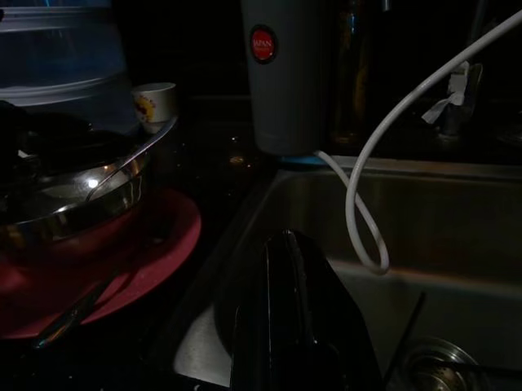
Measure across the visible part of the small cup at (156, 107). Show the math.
Real size ≈ 7.3 cm
Edge pixels: (136, 110), (176, 105)
Apparent size = √((176 - 136)² + (110 - 105)²) = 40 px
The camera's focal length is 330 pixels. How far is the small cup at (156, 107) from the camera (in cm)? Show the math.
Distance from the camera = focal length · real size / apparent size = 330 · 7.3 / 40 = 60.2 cm
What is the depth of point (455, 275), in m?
0.52
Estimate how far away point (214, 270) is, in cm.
32.5
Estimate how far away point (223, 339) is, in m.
0.27
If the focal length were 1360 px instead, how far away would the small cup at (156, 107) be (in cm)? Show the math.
Distance from the camera = focal length · real size / apparent size = 1360 · 7.3 / 40 = 248.2 cm
